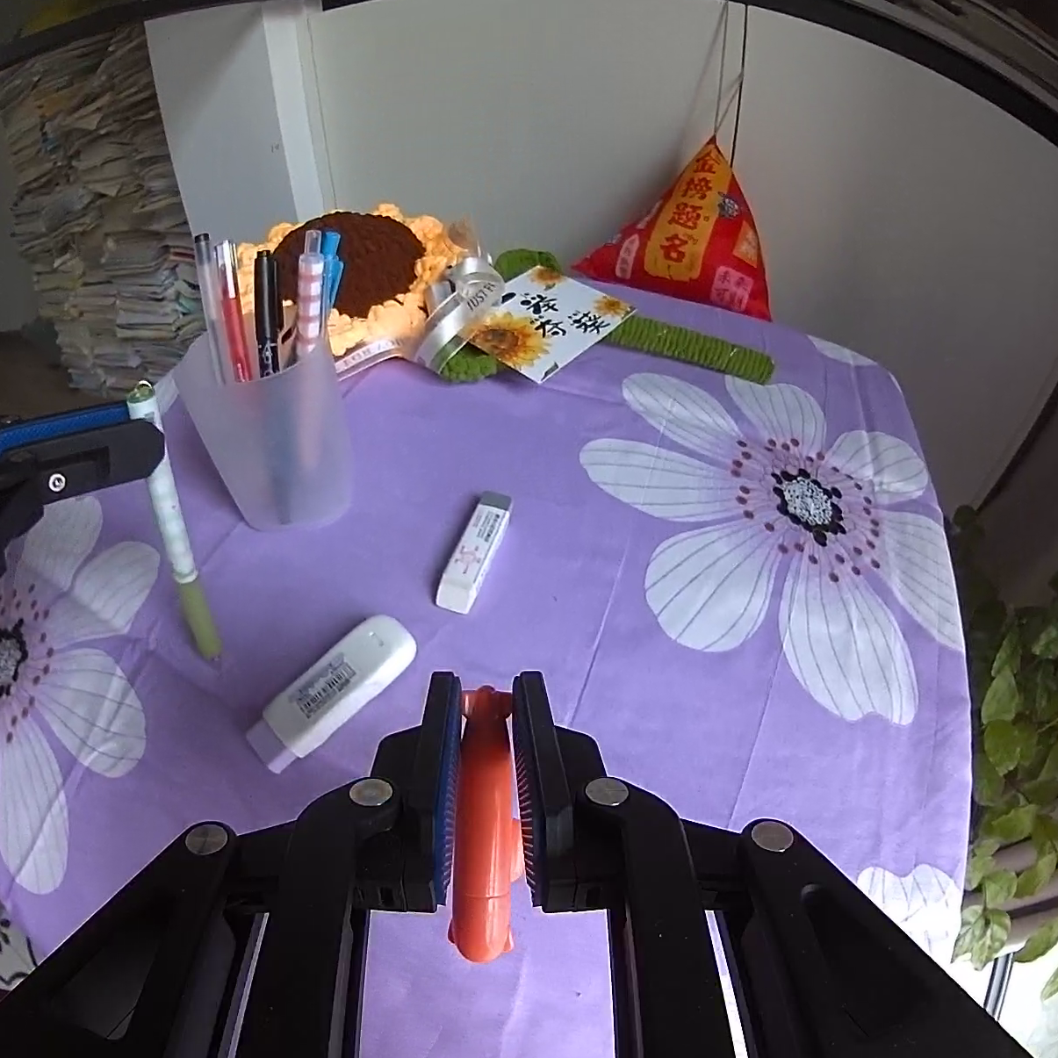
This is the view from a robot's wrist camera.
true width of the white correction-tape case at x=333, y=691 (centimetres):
2.5
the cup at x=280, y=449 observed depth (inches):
8.9
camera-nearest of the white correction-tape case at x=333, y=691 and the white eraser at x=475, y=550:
white correction-tape case
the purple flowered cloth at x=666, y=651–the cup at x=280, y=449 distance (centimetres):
19.0
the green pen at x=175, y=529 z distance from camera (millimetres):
170
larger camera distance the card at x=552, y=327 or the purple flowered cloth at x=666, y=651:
card
